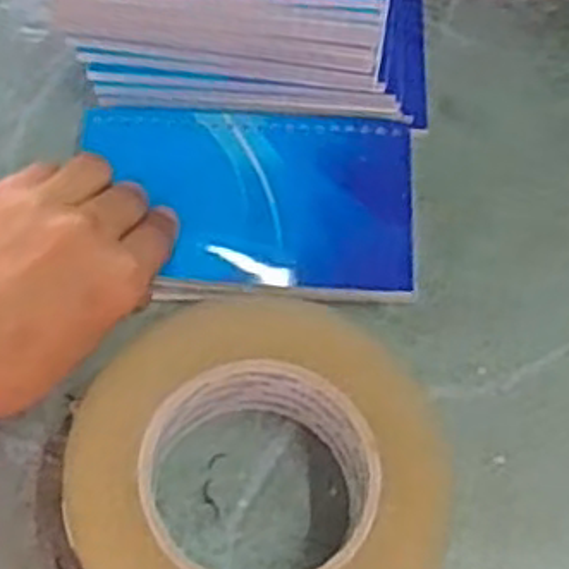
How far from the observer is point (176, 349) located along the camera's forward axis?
0.35m

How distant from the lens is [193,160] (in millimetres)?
421

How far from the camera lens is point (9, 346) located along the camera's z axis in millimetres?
315

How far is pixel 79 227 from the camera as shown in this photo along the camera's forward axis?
0.33m

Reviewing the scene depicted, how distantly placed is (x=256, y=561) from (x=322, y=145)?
175 mm

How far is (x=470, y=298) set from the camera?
1.397 ft

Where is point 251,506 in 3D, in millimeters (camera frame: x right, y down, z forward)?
(-13, 85, 382)

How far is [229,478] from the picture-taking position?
1.262 feet

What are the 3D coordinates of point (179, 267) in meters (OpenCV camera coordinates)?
(-0.043, -0.007, 0.399)

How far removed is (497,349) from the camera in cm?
41.7

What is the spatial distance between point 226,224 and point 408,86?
0.360ft

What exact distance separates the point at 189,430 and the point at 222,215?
0.09 metres

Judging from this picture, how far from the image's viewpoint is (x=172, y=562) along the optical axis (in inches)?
12.66

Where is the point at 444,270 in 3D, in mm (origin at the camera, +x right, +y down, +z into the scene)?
(65, -5, 430)

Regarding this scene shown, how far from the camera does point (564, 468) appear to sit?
39.9 centimetres
